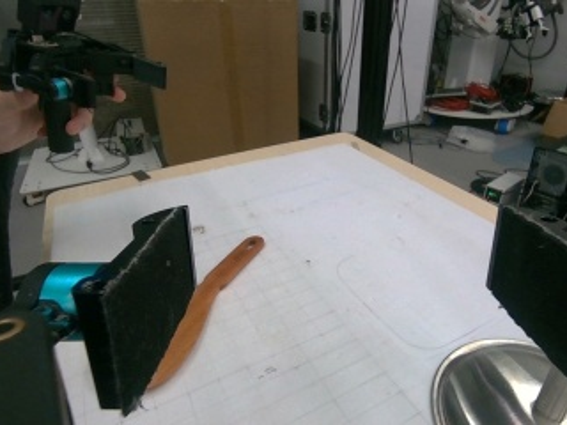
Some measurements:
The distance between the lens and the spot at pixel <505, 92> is 298.5 centimetres.
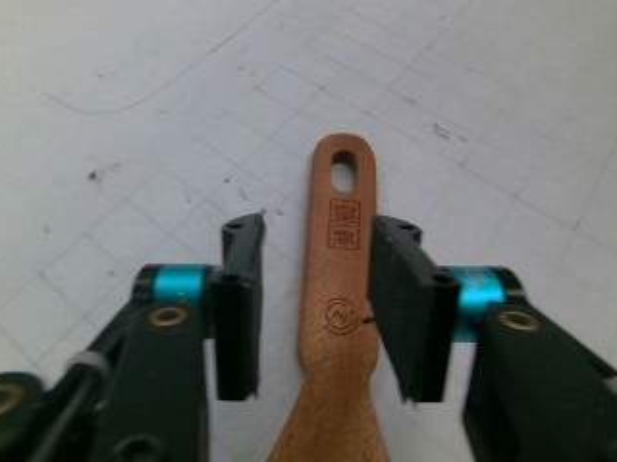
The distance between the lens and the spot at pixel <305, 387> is 12.1 centimetres.
